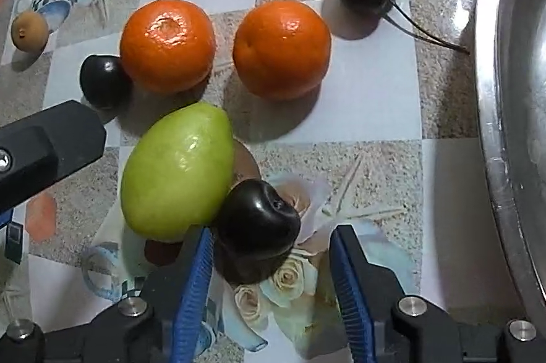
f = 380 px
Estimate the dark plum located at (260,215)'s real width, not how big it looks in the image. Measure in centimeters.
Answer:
2.7 cm
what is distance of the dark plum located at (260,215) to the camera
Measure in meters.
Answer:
0.121 m
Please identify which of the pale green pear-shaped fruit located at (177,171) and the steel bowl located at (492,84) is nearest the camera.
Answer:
the steel bowl
